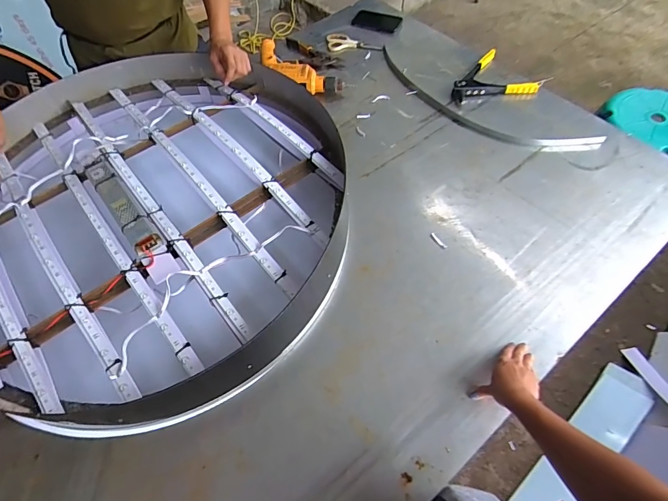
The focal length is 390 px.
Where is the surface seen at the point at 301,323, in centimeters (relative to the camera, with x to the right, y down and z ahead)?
(-6.3, 14.3, 76.8)

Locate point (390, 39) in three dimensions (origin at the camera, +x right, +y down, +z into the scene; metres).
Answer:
(0.200, -0.744, 1.386)

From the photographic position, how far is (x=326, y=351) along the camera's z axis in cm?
75.5

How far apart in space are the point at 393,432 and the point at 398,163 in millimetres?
654

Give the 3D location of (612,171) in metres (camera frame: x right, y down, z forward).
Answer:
(0.716, -0.204, 1.012)

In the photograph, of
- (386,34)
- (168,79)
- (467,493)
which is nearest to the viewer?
(467,493)

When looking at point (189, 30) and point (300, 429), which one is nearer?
point (300, 429)

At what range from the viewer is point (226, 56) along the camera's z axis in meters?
0.964

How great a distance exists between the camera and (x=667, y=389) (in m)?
1.277

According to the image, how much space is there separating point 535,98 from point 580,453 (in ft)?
3.446

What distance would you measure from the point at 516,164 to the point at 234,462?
93.0cm

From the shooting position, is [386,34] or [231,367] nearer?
[231,367]

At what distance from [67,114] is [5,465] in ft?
2.792

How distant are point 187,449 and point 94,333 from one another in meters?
0.261

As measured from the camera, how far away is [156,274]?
748 millimetres

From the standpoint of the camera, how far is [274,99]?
1047 mm

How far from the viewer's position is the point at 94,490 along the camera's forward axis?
0.657m

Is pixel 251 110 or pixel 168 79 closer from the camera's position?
pixel 251 110

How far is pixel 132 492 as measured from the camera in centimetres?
65.1

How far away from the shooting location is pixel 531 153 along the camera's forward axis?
104.6cm

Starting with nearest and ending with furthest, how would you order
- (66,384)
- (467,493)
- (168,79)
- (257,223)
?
(467,493), (66,384), (257,223), (168,79)

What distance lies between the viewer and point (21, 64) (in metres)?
1.518

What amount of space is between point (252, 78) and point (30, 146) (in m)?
0.604
